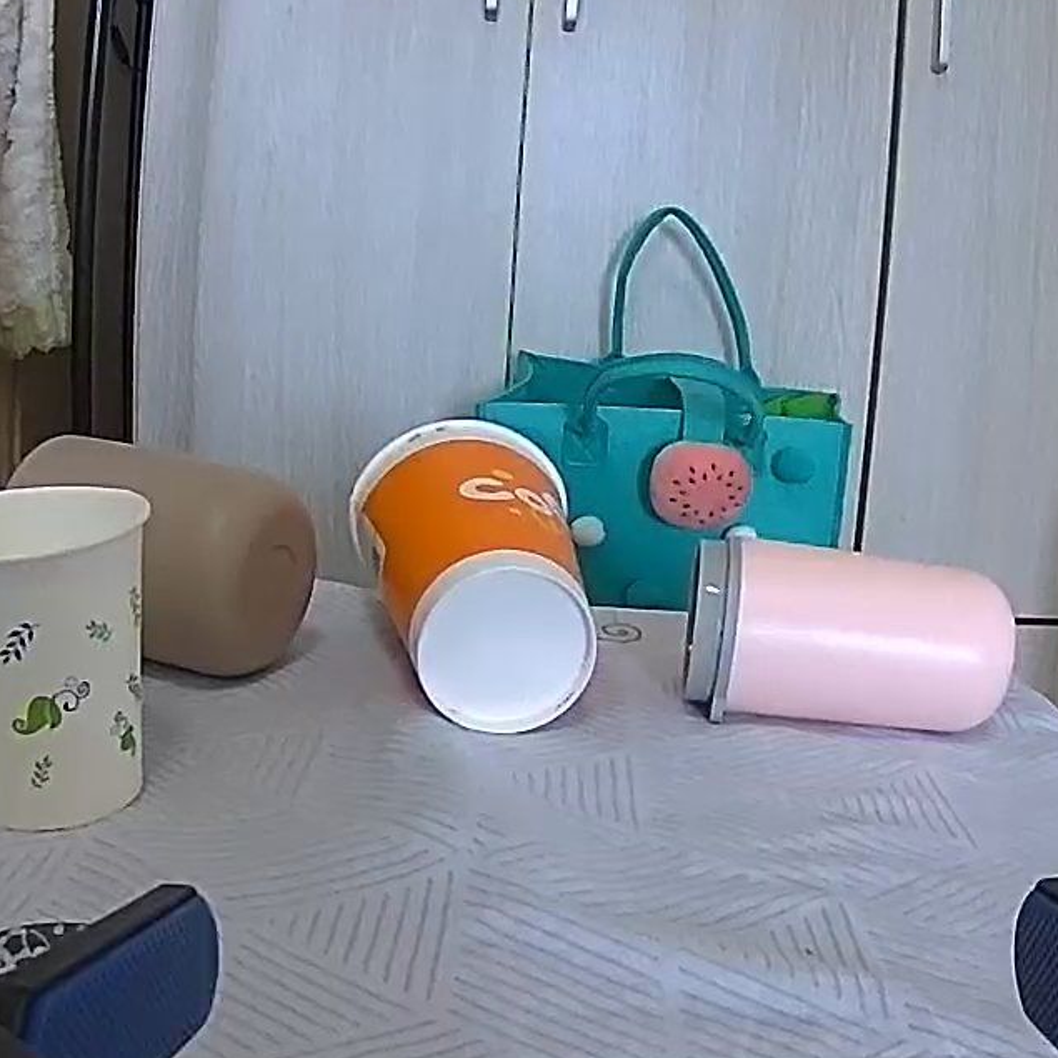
Sweeping your gaze from the left side of the picture, which of the brown cup at pixel (230, 553) or the orange cup at pixel (462, 509) would you notice earlier?
the brown cup
Which side of the orange cup at pixel (462, 509) is the midpoint between the brown cup at pixel (230, 553) and the orange cup at pixel (462, 509), right or left?
left
